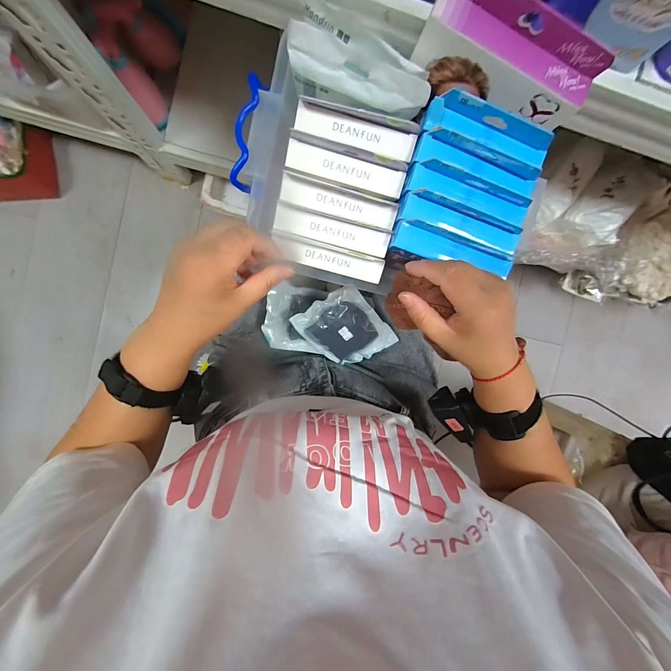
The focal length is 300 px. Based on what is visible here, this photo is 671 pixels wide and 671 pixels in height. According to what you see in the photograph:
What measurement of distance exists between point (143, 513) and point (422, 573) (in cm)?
16.1

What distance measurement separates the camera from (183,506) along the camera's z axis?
17.3 cm

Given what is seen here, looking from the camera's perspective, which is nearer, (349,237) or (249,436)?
(249,436)

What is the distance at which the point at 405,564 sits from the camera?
17.4 cm

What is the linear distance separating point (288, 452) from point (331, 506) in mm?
44

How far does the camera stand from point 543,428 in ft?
1.04

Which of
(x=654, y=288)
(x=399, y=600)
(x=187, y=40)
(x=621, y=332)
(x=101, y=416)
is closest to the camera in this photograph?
(x=399, y=600)

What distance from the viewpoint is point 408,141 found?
0.934ft

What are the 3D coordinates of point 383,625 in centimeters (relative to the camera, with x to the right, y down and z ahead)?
(2.3, 14.0, 14.5)

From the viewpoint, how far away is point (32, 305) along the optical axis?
0.83m

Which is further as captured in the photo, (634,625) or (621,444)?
(621,444)

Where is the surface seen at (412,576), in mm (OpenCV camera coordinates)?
(43, 136, 169)

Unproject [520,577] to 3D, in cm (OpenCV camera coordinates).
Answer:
(10.5, 13.7, 17.0)

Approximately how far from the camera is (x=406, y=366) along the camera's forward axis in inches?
18.61

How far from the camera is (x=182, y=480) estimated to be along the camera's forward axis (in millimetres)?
186

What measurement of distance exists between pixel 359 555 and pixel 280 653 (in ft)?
0.20

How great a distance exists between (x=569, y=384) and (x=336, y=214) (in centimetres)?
107.7

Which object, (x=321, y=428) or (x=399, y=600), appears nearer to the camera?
(x=399, y=600)

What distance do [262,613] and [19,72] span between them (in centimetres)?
93.0

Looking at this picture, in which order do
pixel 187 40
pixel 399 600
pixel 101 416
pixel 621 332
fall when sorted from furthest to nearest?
pixel 621 332, pixel 187 40, pixel 101 416, pixel 399 600

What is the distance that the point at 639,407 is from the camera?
101.7cm

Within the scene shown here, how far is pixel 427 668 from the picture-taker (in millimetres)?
133

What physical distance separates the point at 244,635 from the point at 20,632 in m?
0.08
